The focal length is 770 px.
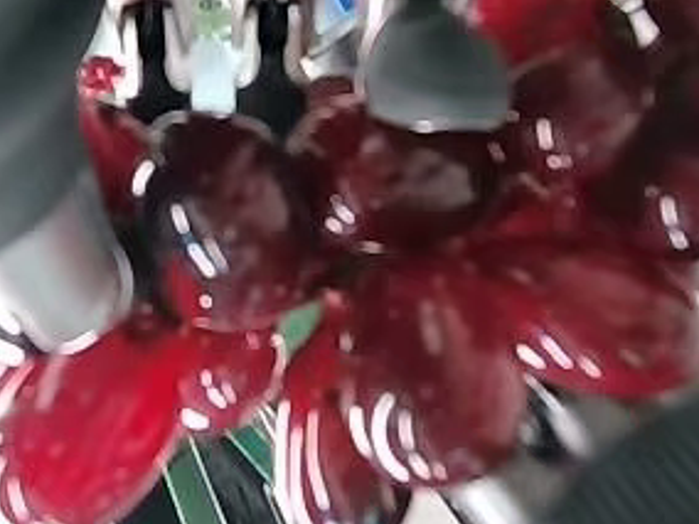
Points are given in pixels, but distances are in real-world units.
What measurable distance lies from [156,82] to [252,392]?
0.202ft

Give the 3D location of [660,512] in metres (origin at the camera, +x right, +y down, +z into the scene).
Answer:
(0.064, 0.053, 0.190)

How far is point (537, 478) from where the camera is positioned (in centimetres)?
19.6

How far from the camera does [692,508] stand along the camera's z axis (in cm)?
19.0

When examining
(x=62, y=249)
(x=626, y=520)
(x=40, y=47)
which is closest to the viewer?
(x=40, y=47)

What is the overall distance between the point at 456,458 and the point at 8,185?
0.278 ft

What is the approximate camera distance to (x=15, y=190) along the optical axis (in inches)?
2.75

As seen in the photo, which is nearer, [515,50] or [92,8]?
[92,8]

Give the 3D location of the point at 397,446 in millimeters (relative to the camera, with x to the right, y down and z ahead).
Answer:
(7, 28, 126)

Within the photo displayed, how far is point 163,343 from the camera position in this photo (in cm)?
12.2

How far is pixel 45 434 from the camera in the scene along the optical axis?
0.357ft

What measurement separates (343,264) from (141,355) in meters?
0.037

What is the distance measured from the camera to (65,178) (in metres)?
0.076

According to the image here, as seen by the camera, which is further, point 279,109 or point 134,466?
point 279,109

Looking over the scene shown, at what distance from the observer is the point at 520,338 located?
141mm

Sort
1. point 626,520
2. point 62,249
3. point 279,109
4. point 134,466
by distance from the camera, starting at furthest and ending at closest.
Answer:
point 626,520 > point 279,109 > point 134,466 > point 62,249

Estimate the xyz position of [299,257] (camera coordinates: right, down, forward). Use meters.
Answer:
(-0.008, -0.001, 0.122)

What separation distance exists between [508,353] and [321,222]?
3.8 cm

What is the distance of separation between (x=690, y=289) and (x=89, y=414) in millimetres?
107

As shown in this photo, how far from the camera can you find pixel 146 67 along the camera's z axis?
0.141 meters

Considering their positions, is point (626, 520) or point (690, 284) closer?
point (690, 284)

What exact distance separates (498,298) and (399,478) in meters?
0.034

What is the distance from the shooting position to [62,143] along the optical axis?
0.237 ft
